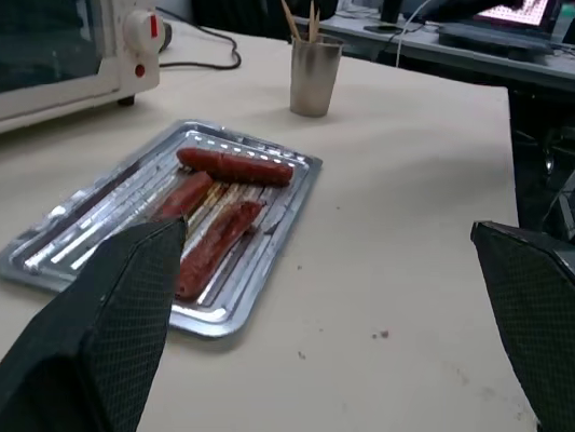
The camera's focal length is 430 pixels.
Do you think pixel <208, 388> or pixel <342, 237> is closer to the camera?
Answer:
pixel <208, 388>
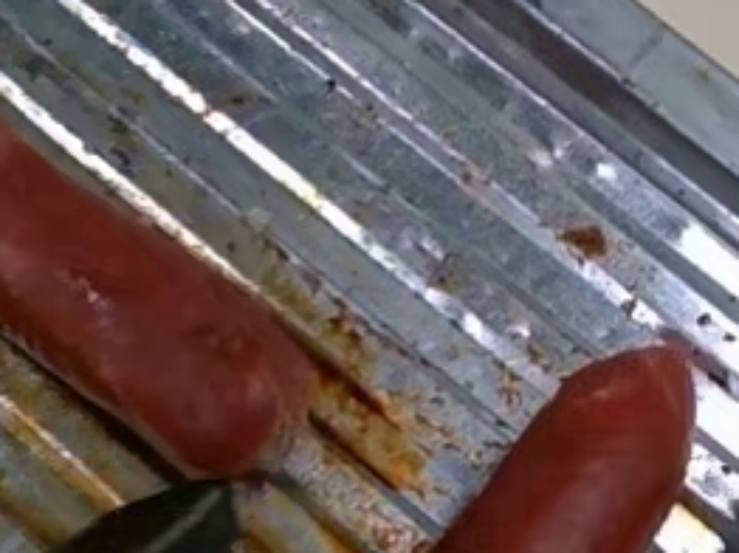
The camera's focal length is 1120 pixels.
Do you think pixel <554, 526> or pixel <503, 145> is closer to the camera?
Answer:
pixel <554, 526>
